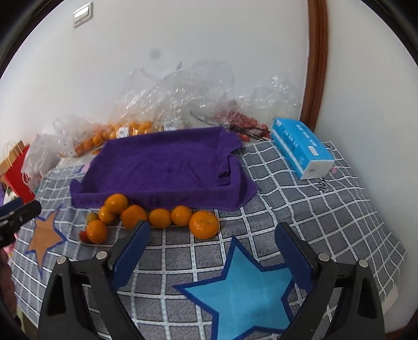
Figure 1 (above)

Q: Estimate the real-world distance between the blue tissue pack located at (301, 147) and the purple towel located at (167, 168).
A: approximately 279 millimetres
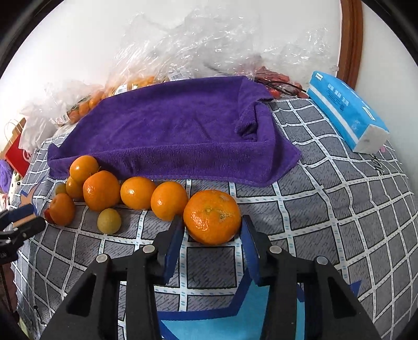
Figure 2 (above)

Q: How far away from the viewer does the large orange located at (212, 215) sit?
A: approximately 101 millimetres
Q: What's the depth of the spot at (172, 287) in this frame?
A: approximately 99 millimetres
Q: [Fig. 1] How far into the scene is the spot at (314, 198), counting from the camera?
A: approximately 253 millimetres
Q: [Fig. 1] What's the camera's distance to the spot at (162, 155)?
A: approximately 370 millimetres
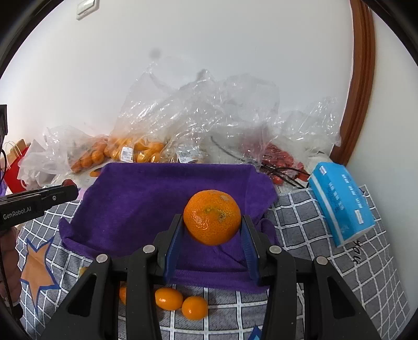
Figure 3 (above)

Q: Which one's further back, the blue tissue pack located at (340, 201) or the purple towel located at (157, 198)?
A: the purple towel
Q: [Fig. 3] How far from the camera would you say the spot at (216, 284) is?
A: approximately 165 millimetres
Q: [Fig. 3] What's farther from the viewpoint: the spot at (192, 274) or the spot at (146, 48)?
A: the spot at (146, 48)
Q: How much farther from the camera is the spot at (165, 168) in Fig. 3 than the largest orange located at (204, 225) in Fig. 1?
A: 103 millimetres
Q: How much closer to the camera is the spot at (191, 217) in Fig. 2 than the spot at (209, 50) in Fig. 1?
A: 271 millimetres
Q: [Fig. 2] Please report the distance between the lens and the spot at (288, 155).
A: approximately 156 millimetres
